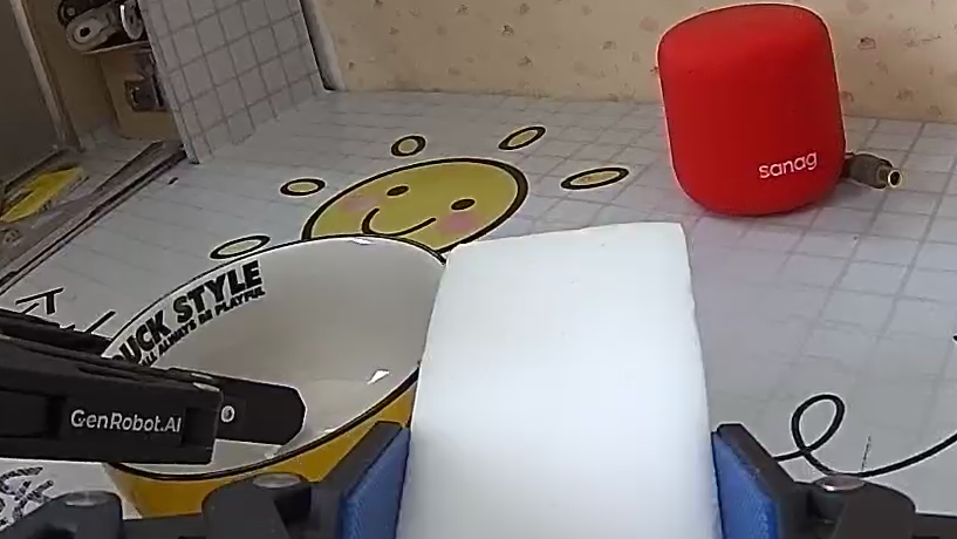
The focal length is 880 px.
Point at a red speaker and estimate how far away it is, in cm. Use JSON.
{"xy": [747, 80], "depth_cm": 34.6}
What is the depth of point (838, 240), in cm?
35.0
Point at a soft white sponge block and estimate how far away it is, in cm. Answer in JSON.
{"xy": [526, 492], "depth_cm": 12.8}
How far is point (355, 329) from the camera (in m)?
0.286
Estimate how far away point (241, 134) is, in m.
0.625
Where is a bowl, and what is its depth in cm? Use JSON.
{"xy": [330, 318], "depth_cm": 28.8}
